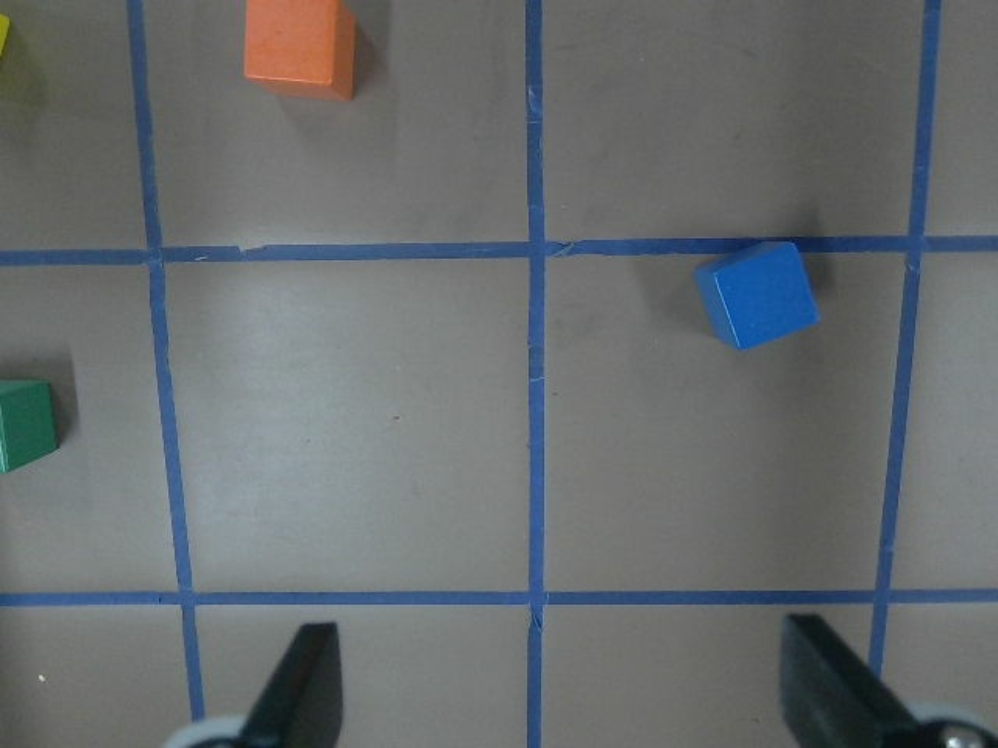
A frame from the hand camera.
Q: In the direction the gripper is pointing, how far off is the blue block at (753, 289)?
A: approximately 10.1 inches
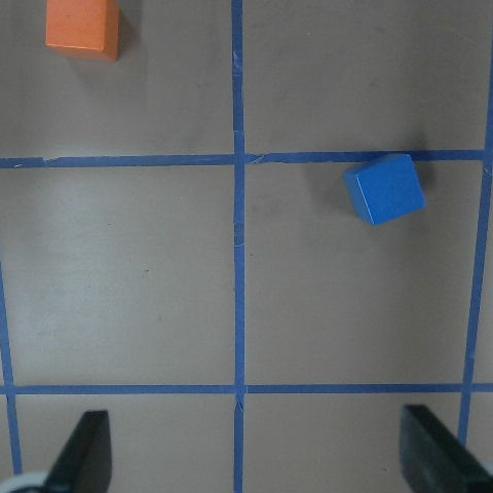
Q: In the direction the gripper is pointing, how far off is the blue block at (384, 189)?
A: approximately 10.1 inches
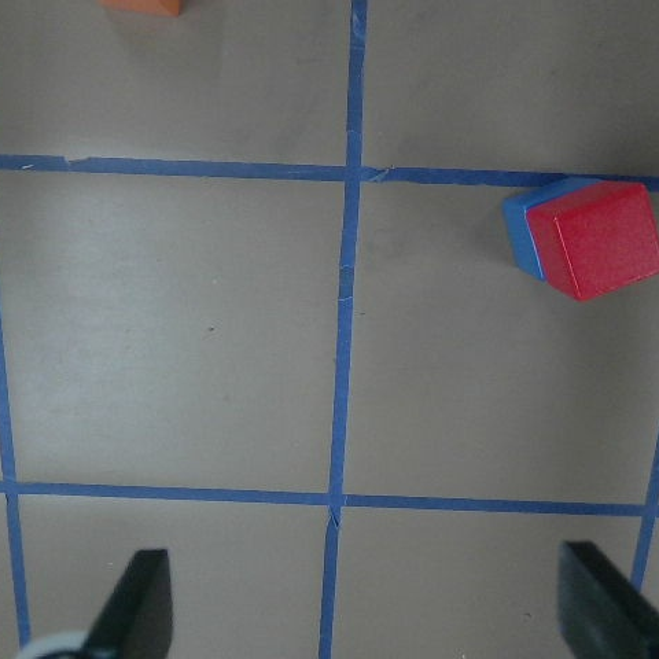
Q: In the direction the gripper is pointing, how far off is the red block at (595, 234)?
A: approximately 7.2 inches
